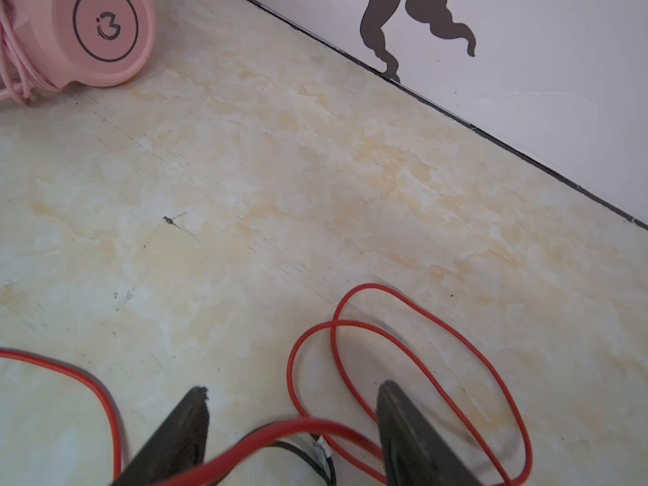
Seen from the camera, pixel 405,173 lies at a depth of 30 centimetres.
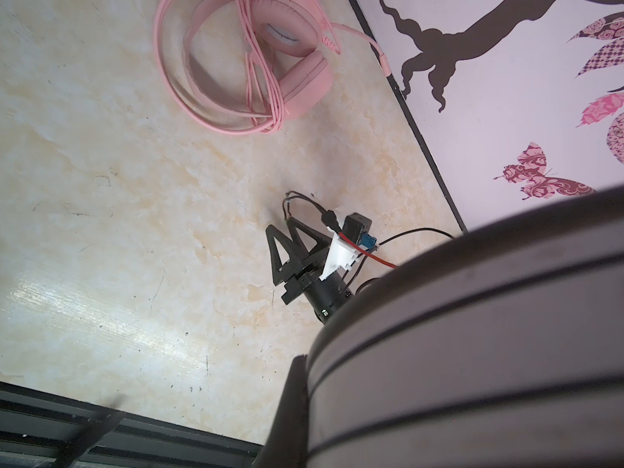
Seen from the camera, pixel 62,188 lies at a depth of 30 centimetres.
